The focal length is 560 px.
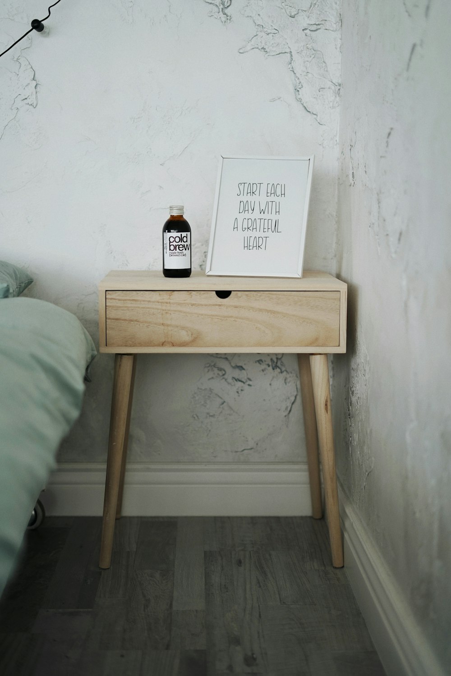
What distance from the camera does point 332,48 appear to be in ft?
4.85

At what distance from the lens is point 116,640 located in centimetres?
112

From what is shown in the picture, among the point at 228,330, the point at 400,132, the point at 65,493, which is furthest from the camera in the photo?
the point at 65,493

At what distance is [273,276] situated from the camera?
1.38 metres

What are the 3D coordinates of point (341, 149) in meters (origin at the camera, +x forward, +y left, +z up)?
(1.50, -0.31, 0.51)

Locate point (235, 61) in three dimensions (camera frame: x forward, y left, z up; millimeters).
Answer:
(1477, -27, 731)

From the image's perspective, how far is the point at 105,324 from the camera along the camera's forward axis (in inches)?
50.1

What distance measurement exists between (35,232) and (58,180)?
15 cm

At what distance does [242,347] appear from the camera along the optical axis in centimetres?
129

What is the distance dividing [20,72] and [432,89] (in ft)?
3.56

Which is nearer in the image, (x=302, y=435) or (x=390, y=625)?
(x=390, y=625)

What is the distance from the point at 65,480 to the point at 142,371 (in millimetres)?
390

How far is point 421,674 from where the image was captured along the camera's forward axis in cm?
89

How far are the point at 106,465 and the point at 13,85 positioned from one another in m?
1.06

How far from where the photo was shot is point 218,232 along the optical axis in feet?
4.61

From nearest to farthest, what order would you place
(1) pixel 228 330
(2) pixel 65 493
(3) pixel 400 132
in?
(3) pixel 400 132
(1) pixel 228 330
(2) pixel 65 493

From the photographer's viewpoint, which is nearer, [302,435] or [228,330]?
[228,330]

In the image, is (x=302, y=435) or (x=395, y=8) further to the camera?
(x=302, y=435)

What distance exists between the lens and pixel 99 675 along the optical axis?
1.02 metres

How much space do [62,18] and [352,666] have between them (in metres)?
1.64

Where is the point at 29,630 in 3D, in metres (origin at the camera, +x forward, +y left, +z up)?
(1.14, 0.40, -0.60)

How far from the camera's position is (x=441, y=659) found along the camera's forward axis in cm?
85

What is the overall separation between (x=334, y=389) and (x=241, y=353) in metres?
0.31
